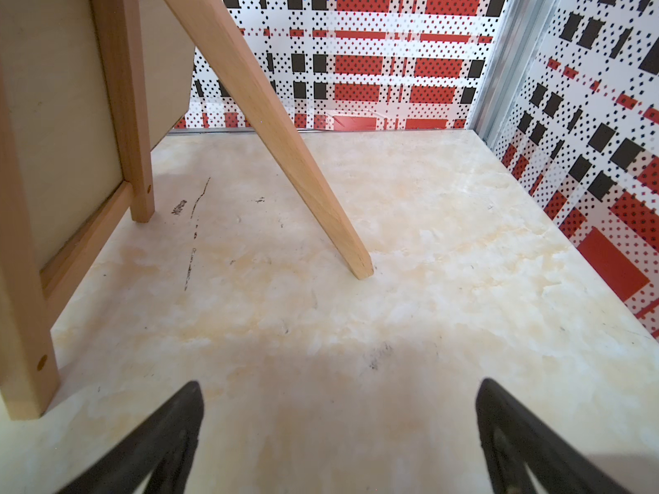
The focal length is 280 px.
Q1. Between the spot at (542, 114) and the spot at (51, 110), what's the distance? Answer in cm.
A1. 47

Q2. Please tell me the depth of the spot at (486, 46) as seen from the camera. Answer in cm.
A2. 38

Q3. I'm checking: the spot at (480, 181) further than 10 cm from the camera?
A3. Yep.

